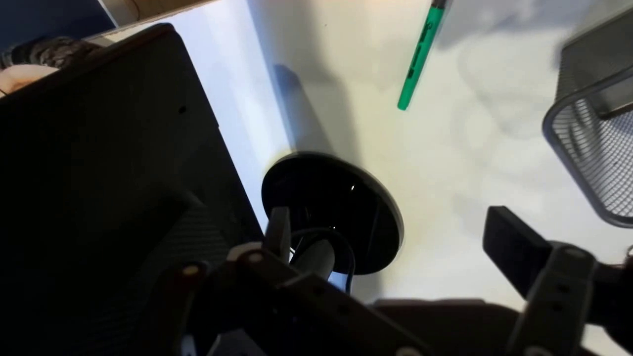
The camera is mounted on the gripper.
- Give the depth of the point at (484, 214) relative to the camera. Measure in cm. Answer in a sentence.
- Seen from the camera, the point at (484, 214) lies at a depth of 38.2 centimetres.
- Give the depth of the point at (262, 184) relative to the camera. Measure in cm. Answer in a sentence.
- Seen from the camera, the point at (262, 184) lies at a depth of 47.2 centimetres.
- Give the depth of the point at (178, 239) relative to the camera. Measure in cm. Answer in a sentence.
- Seen from the camera, the point at (178, 239) lies at a depth of 24.3 centimetres.
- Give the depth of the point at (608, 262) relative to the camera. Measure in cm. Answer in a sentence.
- Seen from the camera, the point at (608, 262) lies at a depth of 35.9 centimetres.
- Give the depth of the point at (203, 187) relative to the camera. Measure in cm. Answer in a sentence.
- Seen from the camera, the point at (203, 187) lies at a depth of 27.6 centimetres.
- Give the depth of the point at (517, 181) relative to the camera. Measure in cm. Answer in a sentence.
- Seen from the camera, the point at (517, 181) lies at a depth of 34.4 centimetres.
